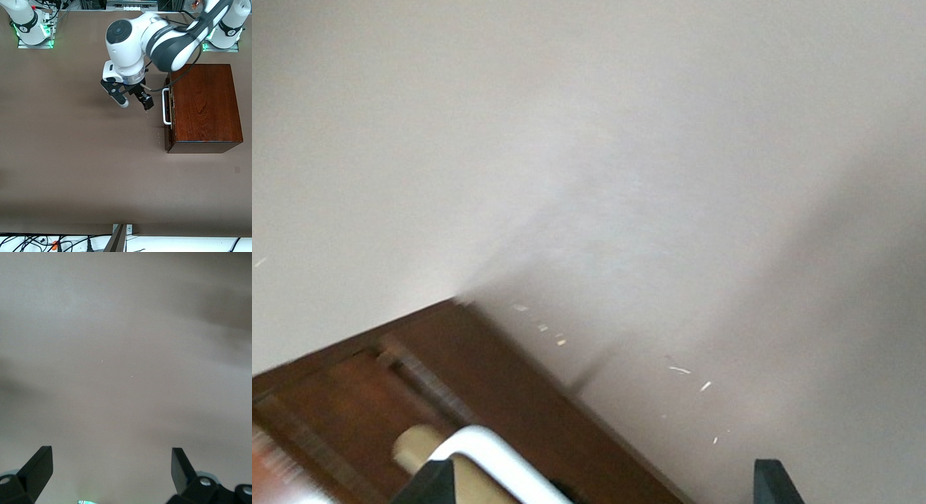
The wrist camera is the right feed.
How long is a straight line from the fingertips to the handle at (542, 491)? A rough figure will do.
roughly 13 cm
